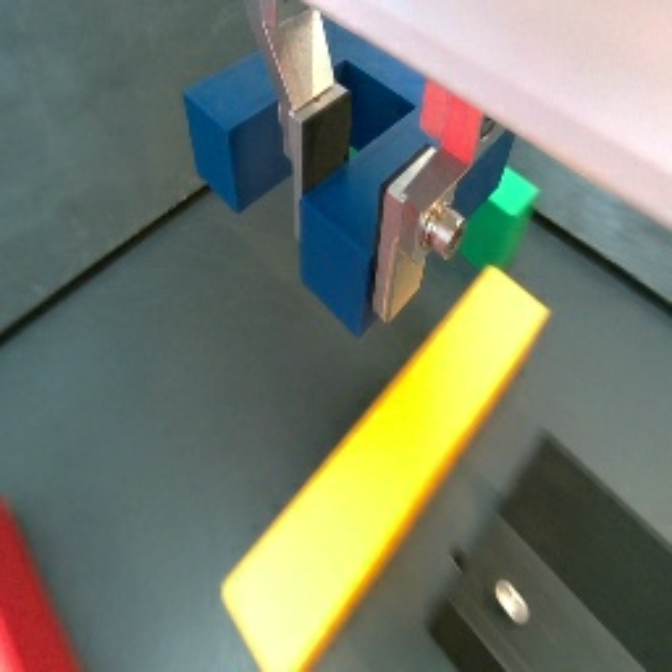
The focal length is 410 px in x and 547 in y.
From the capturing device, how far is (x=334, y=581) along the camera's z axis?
167 mm

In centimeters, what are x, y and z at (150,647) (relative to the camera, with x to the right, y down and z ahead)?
(-8.2, 10.7, 18.9)

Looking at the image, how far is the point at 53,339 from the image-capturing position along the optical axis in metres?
0.268

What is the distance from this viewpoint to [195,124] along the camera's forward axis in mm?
179

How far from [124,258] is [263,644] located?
23.2 cm

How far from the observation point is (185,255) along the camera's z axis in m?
0.302

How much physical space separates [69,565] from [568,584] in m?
0.245

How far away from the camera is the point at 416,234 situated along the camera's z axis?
118 millimetres

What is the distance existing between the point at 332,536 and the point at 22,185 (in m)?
0.257

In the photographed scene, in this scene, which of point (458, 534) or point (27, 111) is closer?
point (458, 534)

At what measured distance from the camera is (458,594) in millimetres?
155

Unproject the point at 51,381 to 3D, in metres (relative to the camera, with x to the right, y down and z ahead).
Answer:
(-0.172, 0.020, 0.253)

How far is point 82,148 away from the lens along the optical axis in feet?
0.915

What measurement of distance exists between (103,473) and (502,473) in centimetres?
22.2

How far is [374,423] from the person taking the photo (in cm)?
19.9

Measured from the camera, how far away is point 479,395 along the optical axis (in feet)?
0.676

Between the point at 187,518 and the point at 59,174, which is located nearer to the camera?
the point at 187,518

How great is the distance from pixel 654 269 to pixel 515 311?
5.06 inches

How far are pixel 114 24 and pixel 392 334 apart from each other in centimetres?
25.1

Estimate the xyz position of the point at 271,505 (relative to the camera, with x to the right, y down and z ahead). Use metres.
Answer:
(-0.030, 0.066, 0.219)

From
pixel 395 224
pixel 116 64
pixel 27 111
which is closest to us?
pixel 395 224

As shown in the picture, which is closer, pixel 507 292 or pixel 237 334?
pixel 507 292

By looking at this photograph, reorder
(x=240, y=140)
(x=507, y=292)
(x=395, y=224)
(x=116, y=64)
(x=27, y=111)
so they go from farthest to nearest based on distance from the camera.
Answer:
(x=116, y=64) → (x=27, y=111) → (x=507, y=292) → (x=240, y=140) → (x=395, y=224)
